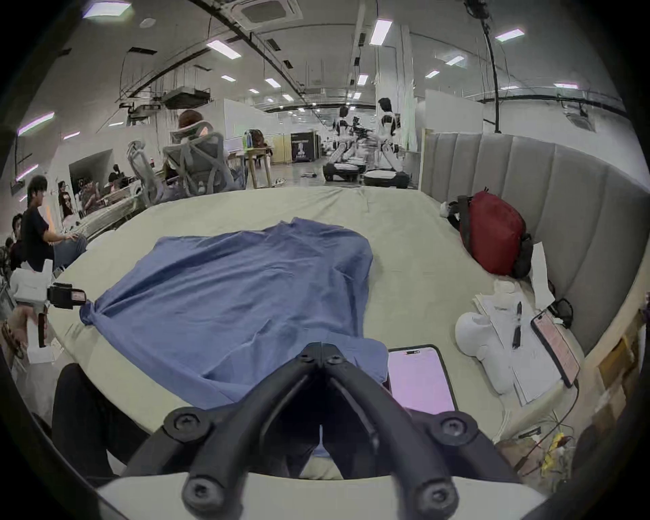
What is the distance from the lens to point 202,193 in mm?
1321

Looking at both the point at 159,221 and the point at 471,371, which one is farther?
the point at 159,221

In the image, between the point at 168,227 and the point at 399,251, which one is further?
the point at 168,227

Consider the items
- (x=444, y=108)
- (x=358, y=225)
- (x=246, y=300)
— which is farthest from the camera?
(x=444, y=108)

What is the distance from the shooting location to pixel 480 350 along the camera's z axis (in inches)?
7.68

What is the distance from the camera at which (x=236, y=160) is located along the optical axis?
5.621ft

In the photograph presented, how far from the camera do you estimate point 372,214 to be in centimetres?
64.7

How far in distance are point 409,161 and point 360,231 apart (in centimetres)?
283.8

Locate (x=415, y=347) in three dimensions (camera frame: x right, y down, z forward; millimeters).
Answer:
(121, 118, 224)

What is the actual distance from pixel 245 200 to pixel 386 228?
679mm

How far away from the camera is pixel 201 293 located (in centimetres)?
29.2

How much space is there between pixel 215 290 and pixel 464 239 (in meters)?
0.589

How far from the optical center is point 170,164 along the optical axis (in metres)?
1.040

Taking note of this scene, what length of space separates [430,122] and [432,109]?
0.228m

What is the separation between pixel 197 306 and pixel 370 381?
12.14 inches

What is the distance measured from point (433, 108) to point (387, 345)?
3.410 m

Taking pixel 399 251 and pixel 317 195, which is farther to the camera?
pixel 317 195

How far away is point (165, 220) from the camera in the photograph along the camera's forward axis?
2.404 ft

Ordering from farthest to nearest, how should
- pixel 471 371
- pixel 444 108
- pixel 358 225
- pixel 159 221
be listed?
pixel 444 108, pixel 159 221, pixel 358 225, pixel 471 371

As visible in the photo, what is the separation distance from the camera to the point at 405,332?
0.830 ft

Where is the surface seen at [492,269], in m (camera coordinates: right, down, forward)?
(0.398, 0.022, 0.348)

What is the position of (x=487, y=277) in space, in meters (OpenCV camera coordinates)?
(0.376, 0.039, 0.344)

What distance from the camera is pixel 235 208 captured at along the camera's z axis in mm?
769
